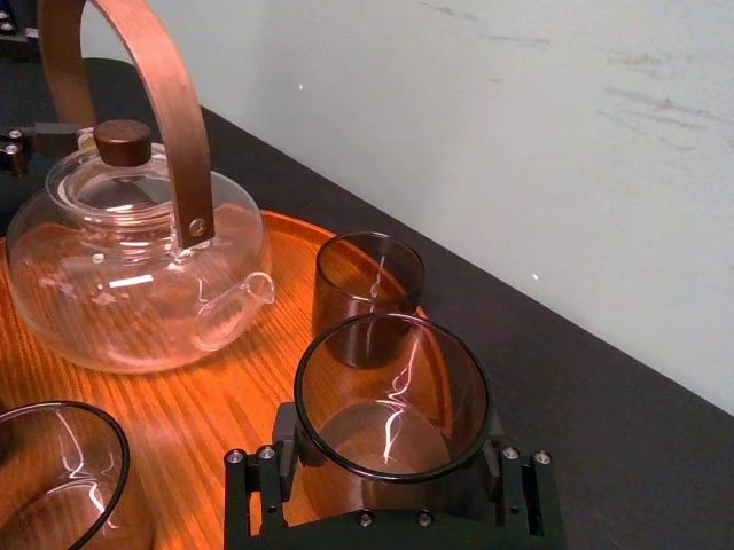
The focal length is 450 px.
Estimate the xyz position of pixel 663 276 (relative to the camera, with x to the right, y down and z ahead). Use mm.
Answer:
(200, -4, 304)

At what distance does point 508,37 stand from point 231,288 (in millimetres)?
254

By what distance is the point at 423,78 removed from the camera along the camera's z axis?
0.367m

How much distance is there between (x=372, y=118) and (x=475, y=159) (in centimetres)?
11.4

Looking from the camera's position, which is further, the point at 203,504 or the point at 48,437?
the point at 203,504

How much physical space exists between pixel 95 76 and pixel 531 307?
0.663m

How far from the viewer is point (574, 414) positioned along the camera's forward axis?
0.928ft

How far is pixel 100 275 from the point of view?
0.712 ft

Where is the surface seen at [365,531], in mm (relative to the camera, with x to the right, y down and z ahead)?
(-1, 67, 120)

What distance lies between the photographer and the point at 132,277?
21.9 cm

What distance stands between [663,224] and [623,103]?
3.21 inches

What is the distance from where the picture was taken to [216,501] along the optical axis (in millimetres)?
211

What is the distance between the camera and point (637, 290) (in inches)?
12.59

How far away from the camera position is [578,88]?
293mm

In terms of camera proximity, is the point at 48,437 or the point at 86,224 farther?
the point at 86,224

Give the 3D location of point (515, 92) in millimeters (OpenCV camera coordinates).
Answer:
(105, -136, 322)

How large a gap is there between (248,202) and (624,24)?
0.249 meters

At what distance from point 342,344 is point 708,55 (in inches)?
9.97

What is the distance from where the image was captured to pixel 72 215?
0.712 feet

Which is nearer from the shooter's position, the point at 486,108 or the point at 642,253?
the point at 642,253

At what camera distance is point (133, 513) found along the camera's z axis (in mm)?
165

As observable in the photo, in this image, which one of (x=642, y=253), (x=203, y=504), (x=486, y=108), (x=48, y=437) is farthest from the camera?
(x=486, y=108)

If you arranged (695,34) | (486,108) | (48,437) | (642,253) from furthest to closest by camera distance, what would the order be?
(486,108) > (642,253) > (695,34) > (48,437)
